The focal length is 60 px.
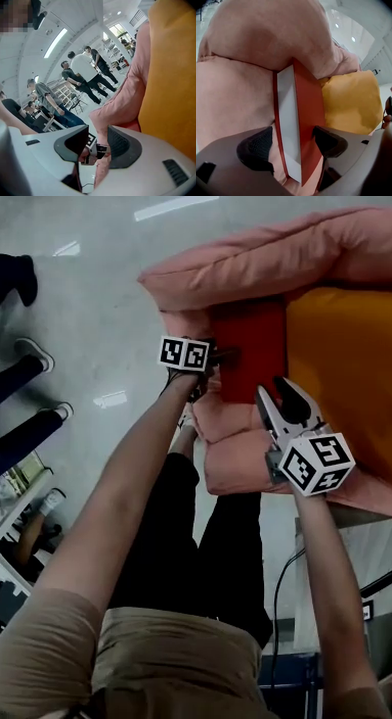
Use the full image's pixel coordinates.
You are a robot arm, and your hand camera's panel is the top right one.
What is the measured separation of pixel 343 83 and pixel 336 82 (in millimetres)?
32

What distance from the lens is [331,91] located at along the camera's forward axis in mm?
198

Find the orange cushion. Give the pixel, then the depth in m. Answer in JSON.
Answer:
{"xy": [348, 103], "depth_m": 0.173}

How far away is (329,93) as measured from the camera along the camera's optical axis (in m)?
0.20

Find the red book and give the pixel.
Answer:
(304, 95)

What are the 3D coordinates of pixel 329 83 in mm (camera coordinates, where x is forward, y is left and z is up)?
(206, -141, 59)

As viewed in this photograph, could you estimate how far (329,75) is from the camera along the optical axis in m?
0.21

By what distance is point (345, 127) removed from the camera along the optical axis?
165mm

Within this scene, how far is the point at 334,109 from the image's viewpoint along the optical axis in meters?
0.19

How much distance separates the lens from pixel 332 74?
8.77 inches

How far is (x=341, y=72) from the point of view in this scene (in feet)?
0.78

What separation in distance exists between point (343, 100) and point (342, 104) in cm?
1.6

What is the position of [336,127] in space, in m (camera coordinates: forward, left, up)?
(0.182, -0.163, -0.115)

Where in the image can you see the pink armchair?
(248, 46)

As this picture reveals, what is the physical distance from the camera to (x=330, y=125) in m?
0.19
